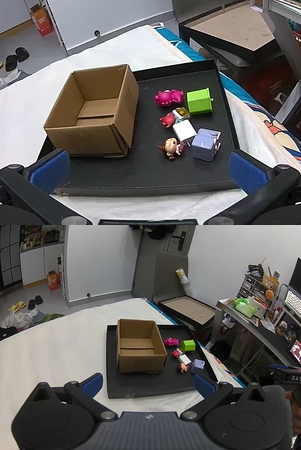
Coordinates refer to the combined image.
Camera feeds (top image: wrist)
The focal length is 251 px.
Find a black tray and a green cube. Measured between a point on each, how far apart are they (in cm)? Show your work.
Black tray: pixel (177, 174), depth ≈ 44.5 cm
Green cube: pixel (199, 101), depth ≈ 51.7 cm
Difference across the image ≈ 14.3 cm
Depth difference = 51.7 − 44.5 = 7.2 cm
Distance = √(difference across the image² + depth difference²) = √(14.3² + 7.2²) = 16.0 cm
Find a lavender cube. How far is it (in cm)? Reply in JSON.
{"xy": [205, 143], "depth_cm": 43.5}
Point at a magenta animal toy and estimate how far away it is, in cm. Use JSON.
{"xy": [168, 97], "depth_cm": 57.0}
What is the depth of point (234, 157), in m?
0.12
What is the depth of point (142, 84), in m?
0.67
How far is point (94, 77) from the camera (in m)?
0.60
